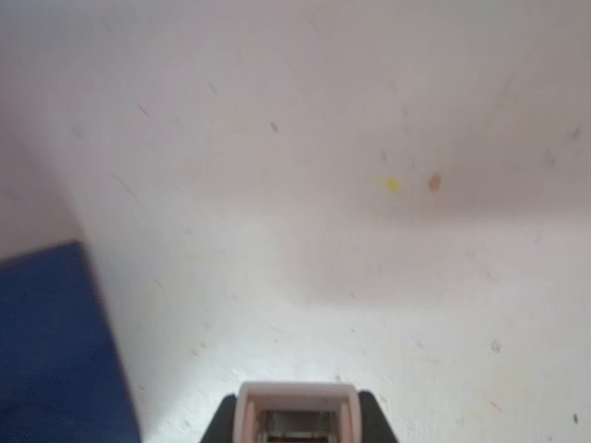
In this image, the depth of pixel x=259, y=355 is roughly 200 millimeters.
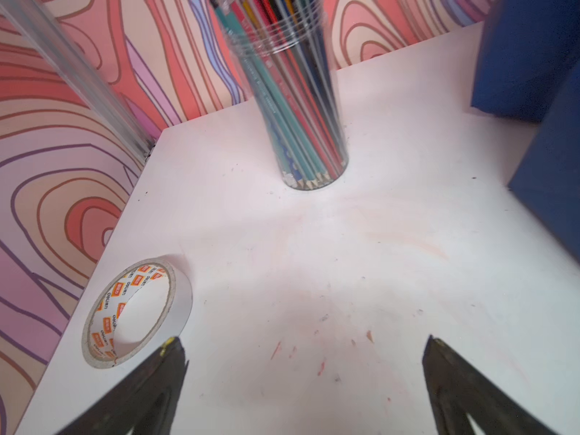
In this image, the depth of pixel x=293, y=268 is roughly 225 millimeters.
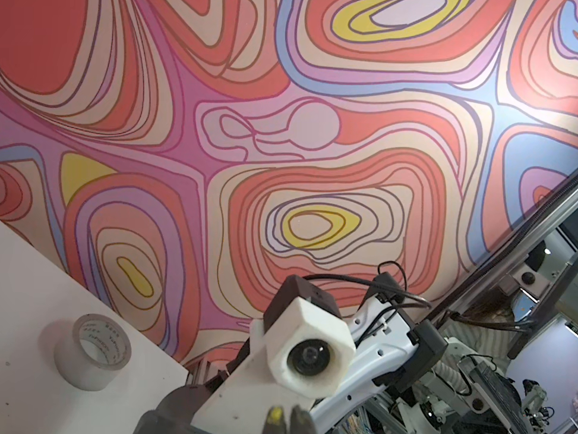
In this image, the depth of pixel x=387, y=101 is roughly 701 millimeters.
